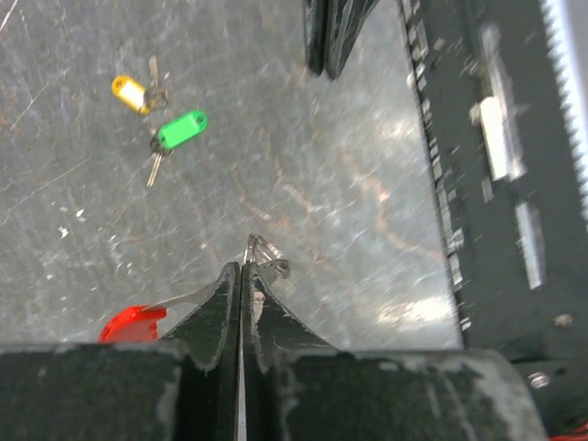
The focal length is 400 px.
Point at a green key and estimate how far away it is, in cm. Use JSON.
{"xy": [185, 128], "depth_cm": 37.3}
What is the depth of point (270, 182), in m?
0.366
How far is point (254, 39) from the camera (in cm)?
37.4
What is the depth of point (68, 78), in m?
0.396
